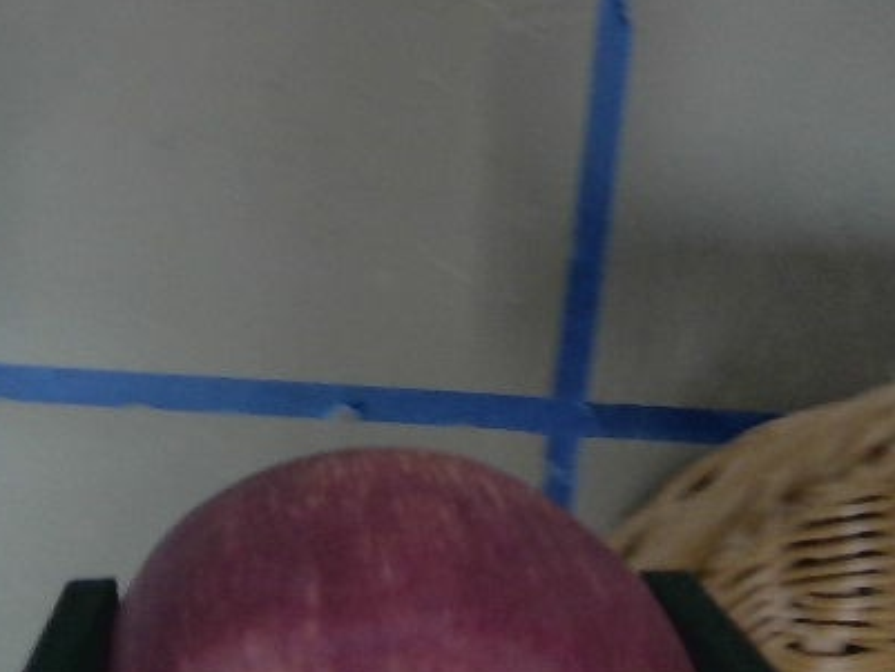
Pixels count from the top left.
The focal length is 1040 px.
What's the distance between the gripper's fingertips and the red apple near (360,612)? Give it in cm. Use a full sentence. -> The separation between the fingertips and the red apple near (360,612) measures 2.9 cm.
